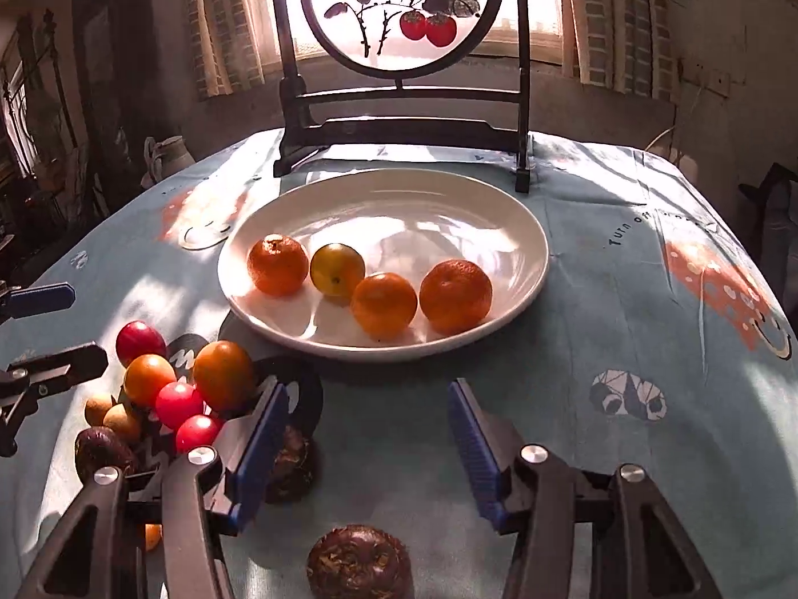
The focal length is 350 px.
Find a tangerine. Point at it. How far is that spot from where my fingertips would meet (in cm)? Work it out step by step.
Where the fingertips would meet: pixel (373, 394), depth ≈ 12.9 cm
Tangerine: pixel (455, 292), depth ≈ 19.7 cm
Forward = object depth − fingertip depth = 19.7 − 12.9 = 6.8 cm
Right of the fingertips ≈ 4.7 cm
Down from the fingertips ≈ -3.9 cm
Distance = √(forward² + right² + down²) = √(6.8² + 4.7² + (-3.9)²) = 9.1 cm
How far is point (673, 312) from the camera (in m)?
0.186
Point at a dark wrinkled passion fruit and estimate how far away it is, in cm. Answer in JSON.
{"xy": [360, 568], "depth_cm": 10.5}
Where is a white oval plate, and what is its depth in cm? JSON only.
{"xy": [407, 219], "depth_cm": 33.0}
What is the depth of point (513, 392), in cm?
17.8
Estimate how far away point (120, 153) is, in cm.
131.4
